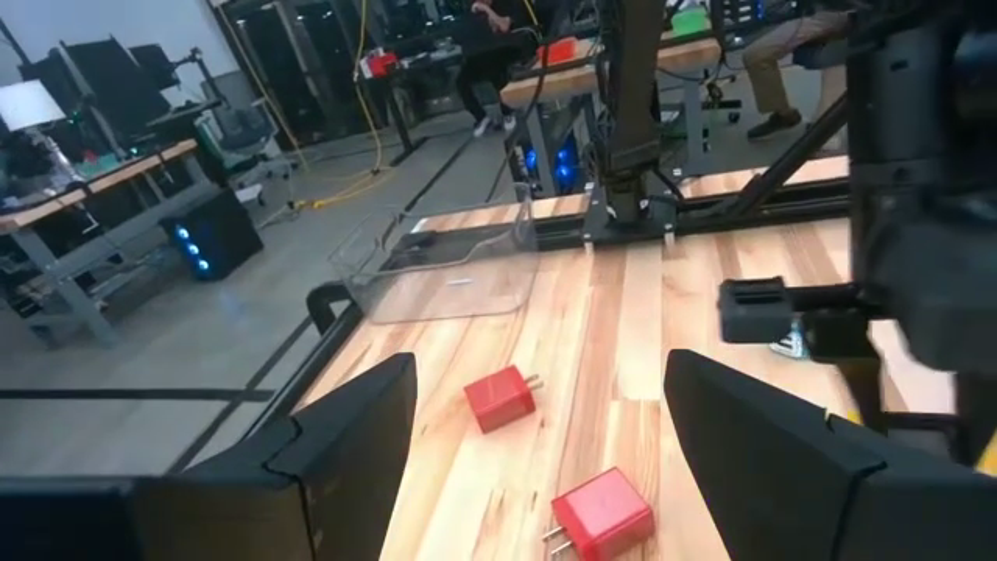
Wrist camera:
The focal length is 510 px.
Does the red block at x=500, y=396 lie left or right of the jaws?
left
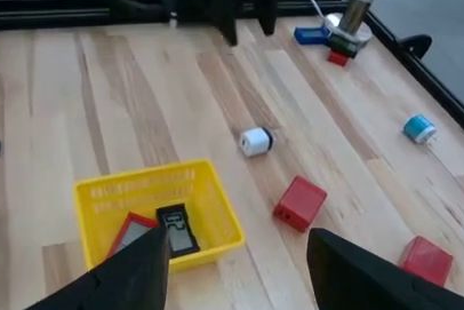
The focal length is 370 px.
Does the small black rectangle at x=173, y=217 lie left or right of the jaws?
left
